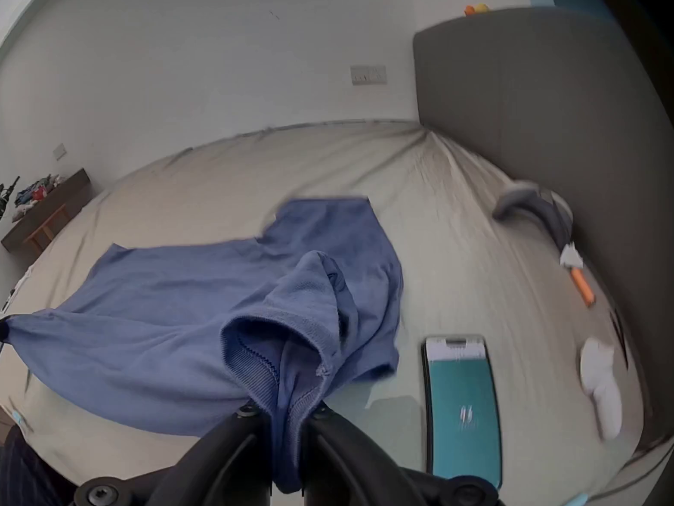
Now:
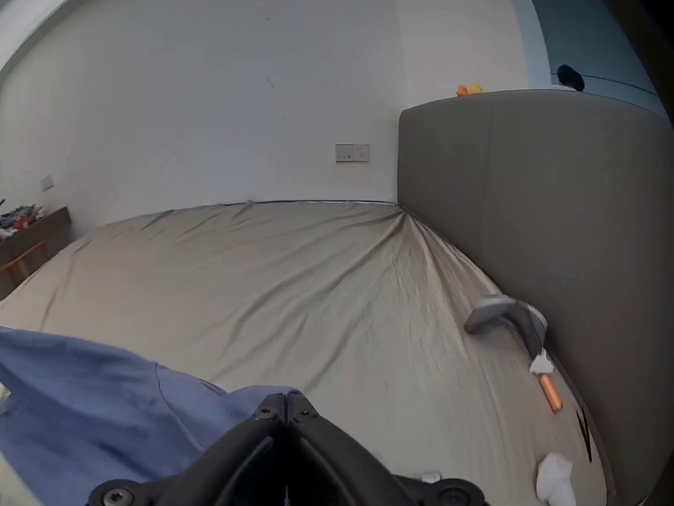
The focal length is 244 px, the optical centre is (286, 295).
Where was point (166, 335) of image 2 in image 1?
[198, 238]
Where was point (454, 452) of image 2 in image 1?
[494, 319]
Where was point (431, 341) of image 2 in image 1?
[459, 223]
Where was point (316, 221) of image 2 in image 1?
[337, 136]
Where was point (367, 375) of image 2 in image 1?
[398, 246]
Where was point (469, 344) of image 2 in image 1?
[498, 228]
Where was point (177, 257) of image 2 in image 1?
[202, 181]
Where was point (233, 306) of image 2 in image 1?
[261, 205]
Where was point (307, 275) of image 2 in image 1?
[332, 175]
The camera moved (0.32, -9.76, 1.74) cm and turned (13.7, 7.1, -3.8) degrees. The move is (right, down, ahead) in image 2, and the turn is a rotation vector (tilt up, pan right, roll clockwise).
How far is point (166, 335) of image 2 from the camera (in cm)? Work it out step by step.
In image 1: (198, 238)
Lens distortion: too large to triangulate
Depth by eye ≈ 43.7 cm
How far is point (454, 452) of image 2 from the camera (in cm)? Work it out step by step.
In image 1: (494, 319)
Lens distortion: too large to triangulate
Depth by eye ≈ 21.4 cm
